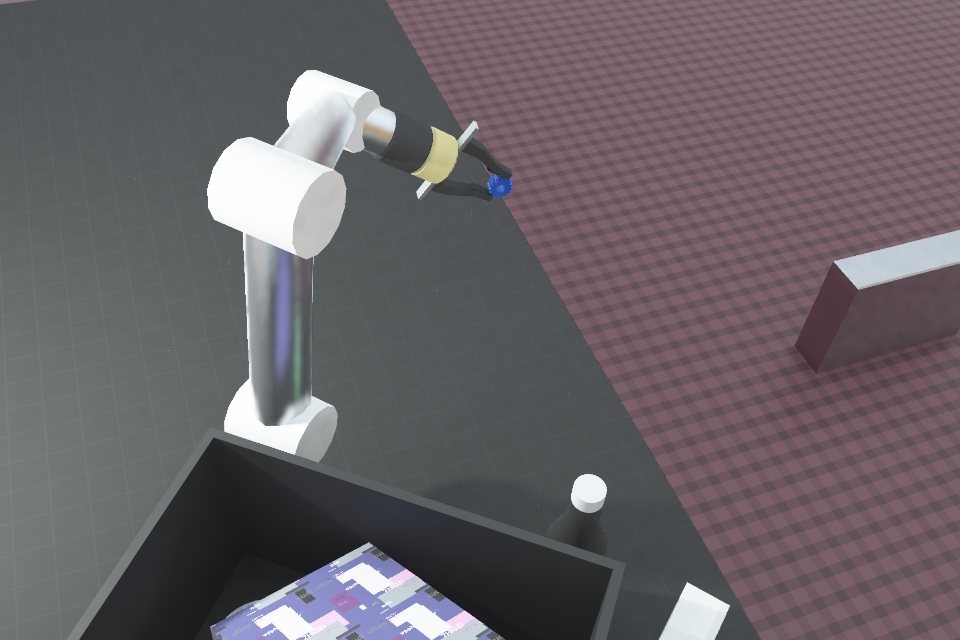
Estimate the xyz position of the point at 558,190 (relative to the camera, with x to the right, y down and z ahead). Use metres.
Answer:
(0.242, -0.399, 2.872)

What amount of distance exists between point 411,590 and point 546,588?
127 mm

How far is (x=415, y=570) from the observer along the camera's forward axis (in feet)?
3.015

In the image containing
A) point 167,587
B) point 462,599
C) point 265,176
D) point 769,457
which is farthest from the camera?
point 769,457

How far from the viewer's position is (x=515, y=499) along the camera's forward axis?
109.3cm

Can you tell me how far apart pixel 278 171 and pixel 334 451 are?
1.559 ft

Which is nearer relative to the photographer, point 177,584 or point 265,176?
point 265,176

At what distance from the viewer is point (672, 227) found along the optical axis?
278.3 cm

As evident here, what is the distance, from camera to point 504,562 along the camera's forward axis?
85.0 cm

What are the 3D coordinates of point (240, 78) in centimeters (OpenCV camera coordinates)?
(-42.2, -42.6, 164.4)

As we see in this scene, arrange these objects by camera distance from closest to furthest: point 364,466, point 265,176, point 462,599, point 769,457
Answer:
point 265,176 → point 462,599 → point 364,466 → point 769,457

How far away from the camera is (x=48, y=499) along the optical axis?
1.060 m

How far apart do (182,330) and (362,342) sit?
24.0cm

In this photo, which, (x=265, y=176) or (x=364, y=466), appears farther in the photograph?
(x=364, y=466)

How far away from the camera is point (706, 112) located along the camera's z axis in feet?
10.495

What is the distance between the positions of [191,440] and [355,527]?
1.069ft

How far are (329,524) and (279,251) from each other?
29.2 centimetres

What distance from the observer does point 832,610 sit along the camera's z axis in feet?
6.480

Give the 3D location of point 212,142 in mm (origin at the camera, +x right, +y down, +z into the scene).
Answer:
(-435, -289, 1517)

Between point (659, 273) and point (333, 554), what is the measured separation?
185.2 centimetres

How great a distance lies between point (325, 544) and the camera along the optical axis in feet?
3.099

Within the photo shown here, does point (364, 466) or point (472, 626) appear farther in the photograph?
point (364, 466)

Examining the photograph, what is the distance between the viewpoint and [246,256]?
2.604ft
